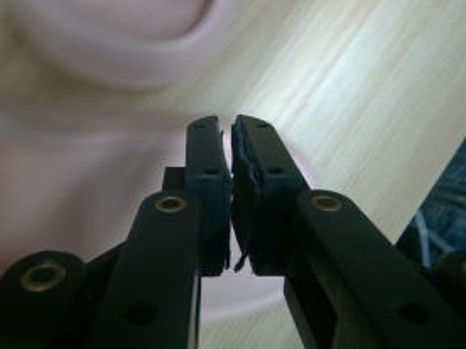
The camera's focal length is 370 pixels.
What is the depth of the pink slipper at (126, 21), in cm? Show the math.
Actual size ≈ 9.5 cm
Opposite edges: (22, 21), (230, 21)
Size in pixels = 230 - 22 = 208 px
Distance from the camera = focal length * actual size / size in pixels = 370 * 9.5 / 208 = 16.9 cm
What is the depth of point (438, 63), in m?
0.19
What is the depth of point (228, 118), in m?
0.18
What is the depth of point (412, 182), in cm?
19.4
